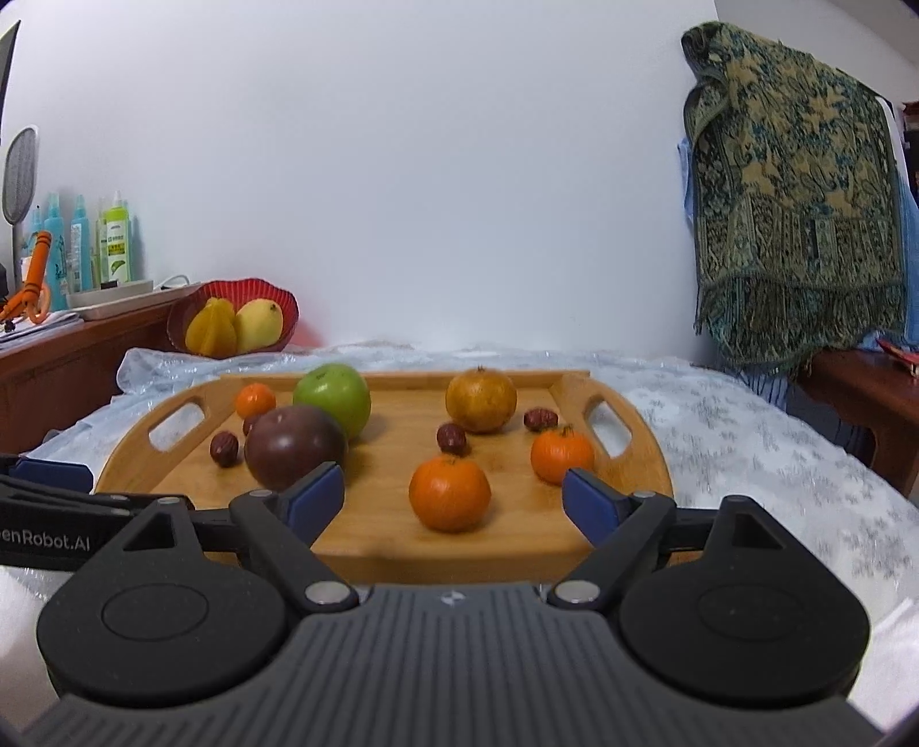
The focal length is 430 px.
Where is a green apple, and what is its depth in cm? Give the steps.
Location: (333, 387)
Endpoints: (306, 374), (369, 415)
Size in pixels = √((369 − 306)² + (415 − 374)²) = 75 px
Real size ≈ 5.6 cm
Depth = focal length × real size ÷ size in pixels = 430 × 5.6 ÷ 75 = 32.1 cm
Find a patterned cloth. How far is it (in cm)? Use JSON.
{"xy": [799, 260], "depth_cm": 56.1}
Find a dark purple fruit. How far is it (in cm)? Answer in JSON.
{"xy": [288, 442], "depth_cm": 23.4}
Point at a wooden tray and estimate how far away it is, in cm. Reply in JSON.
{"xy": [381, 558], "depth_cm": 17.5}
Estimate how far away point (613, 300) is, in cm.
72.8
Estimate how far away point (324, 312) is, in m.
0.758
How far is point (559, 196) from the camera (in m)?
0.684
